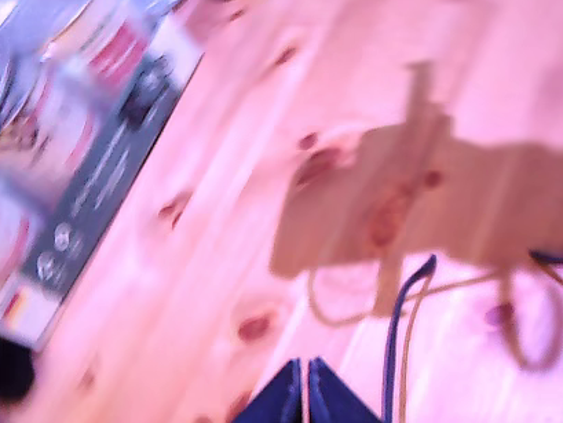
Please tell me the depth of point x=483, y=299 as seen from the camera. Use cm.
approx. 33.3cm

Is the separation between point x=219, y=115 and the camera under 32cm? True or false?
false

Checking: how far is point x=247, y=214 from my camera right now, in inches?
approx. 18.1in

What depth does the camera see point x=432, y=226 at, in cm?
approx. 37.3cm

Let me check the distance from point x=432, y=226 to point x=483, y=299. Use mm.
approx. 58mm

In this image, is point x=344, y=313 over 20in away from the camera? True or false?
false

